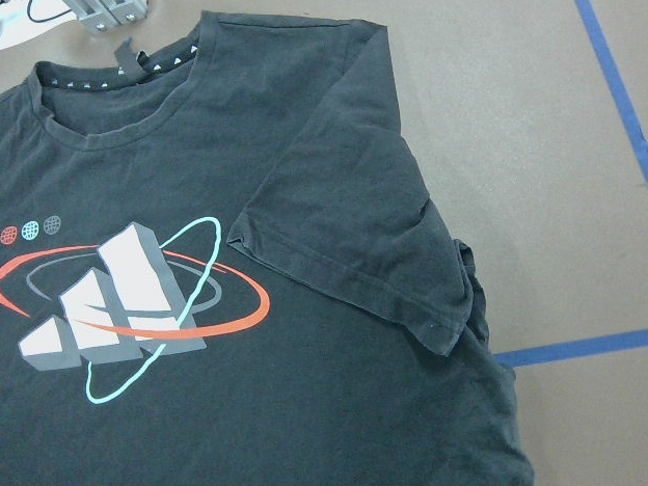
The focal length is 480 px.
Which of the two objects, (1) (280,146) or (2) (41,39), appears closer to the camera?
(1) (280,146)

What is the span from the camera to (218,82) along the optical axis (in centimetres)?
42.6

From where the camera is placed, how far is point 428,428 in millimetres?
300

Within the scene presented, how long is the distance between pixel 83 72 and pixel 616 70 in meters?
0.47

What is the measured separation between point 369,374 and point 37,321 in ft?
0.92

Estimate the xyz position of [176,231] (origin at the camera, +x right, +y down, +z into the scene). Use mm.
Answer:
(-121, -10, 393)

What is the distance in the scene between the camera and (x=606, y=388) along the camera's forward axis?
28.5cm

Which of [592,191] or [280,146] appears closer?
[592,191]

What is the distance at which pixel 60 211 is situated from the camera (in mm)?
429

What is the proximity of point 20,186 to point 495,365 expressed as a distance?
436 mm

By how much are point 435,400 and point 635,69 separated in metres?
0.28

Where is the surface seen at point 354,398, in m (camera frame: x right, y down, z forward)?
(0.020, 0.103, 0.318)

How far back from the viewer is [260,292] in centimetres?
35.9

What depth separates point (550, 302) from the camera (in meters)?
0.31

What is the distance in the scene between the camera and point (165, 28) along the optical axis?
46.5 cm

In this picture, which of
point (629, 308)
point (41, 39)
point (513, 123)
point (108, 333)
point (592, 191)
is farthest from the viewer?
point (41, 39)

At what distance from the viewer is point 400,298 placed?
1.025ft

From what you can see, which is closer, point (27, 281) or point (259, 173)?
point (259, 173)

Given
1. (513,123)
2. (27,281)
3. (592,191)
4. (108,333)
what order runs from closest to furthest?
(592,191), (513,123), (108,333), (27,281)

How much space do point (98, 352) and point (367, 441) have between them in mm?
220

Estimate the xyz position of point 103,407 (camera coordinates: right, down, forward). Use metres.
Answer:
(-0.166, 0.124, 0.362)

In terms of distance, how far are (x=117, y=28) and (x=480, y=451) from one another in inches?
19.26

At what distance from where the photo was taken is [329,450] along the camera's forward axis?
312 millimetres
